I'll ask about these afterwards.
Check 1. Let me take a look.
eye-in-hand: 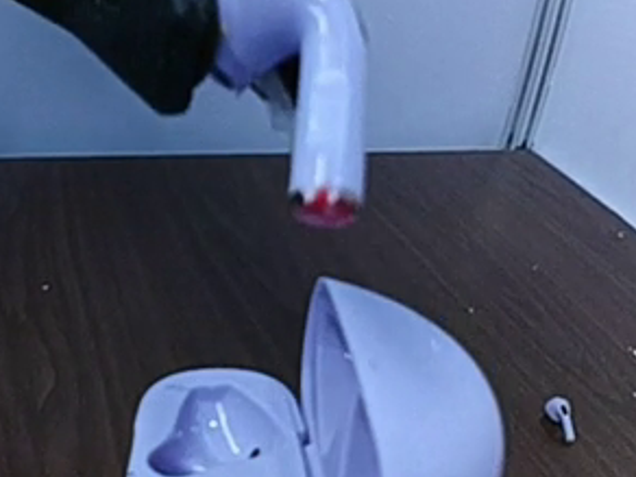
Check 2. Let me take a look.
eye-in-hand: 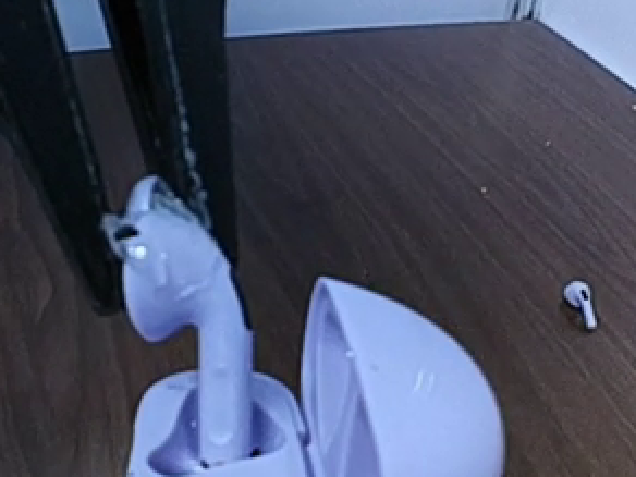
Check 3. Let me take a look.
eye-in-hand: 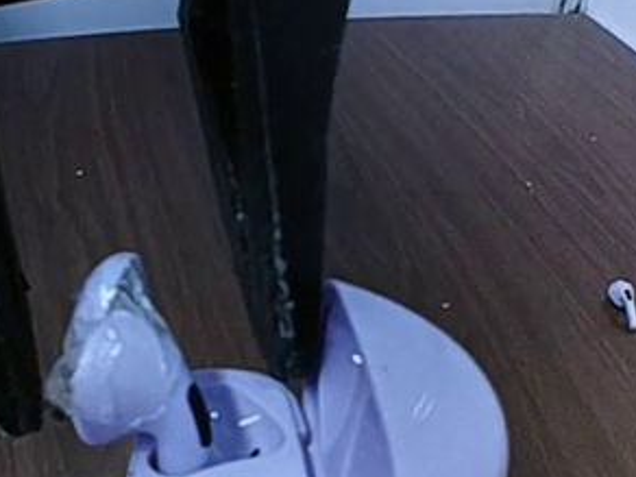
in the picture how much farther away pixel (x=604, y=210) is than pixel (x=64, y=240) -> By about 103 mm.
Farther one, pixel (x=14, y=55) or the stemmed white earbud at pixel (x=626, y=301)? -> It's pixel (x=14, y=55).
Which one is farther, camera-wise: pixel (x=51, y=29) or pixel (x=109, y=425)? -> Pixel (x=51, y=29) is further.
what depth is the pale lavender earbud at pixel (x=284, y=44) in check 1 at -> Its depth is about 68 mm.
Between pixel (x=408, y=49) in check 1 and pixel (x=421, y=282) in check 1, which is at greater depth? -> I'd go with pixel (x=408, y=49) in check 1.
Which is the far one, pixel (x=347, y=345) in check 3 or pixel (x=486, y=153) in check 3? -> My answer is pixel (x=486, y=153) in check 3.
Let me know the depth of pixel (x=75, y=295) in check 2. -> About 399 mm from the camera.
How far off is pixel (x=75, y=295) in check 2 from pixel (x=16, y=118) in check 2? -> Approximately 337 mm.
